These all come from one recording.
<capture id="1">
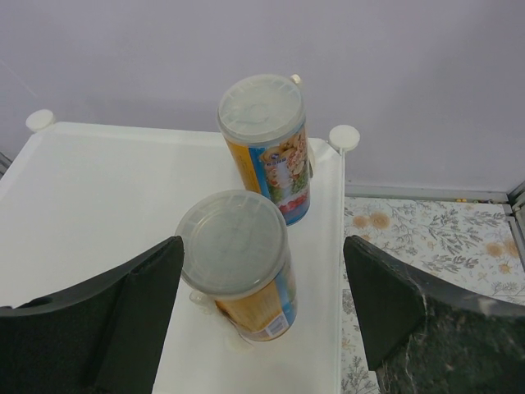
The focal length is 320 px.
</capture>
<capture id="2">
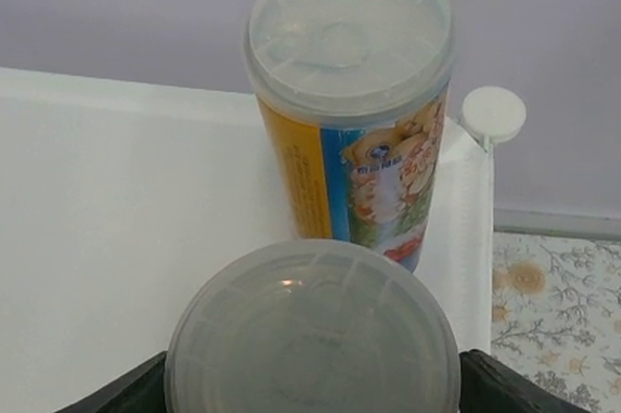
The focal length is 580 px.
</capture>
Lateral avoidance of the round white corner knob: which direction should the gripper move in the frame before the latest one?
right
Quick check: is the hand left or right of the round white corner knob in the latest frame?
left
